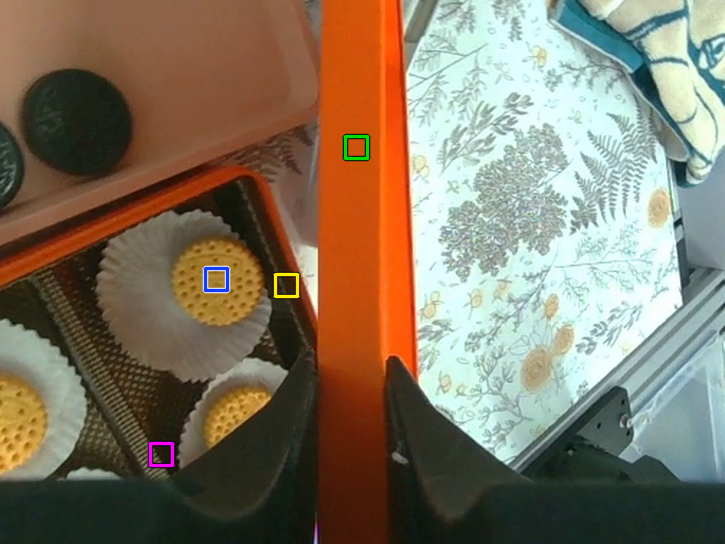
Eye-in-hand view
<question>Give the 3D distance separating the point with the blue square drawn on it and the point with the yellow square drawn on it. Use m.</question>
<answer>0.037</answer>
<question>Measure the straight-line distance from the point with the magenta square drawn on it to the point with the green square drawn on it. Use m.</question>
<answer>0.251</answer>
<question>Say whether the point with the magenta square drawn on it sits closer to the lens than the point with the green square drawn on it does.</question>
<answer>No.</answer>
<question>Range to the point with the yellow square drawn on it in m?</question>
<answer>0.328</answer>
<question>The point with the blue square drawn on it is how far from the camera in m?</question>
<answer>0.325</answer>
